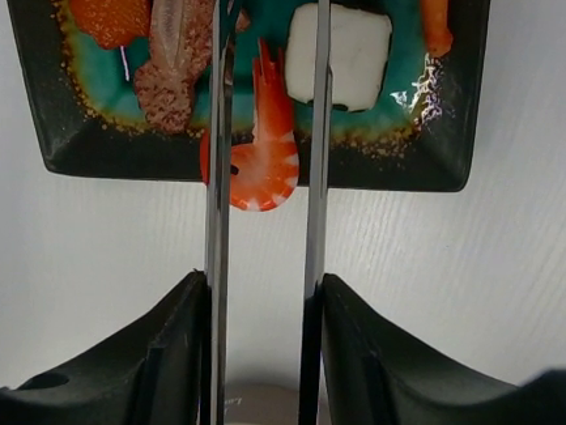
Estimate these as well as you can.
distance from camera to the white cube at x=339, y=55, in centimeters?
The distance between the lens and the white cube at x=339, y=55 is 20.4 cm.
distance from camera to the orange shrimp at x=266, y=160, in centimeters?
The distance between the lens and the orange shrimp at x=266, y=160 is 22.9 cm.
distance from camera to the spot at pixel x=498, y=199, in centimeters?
The distance between the lens and the spot at pixel x=498, y=199 is 24.9 cm.
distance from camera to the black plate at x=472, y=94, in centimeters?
The distance between the lens and the black plate at x=472, y=94 is 21.0 cm.
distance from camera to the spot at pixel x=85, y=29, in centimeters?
The distance between the lens and the spot at pixel x=85, y=29 is 22.9 cm.
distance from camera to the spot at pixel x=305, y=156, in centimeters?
The distance between the lens and the spot at pixel x=305, y=156 is 23.4 cm.
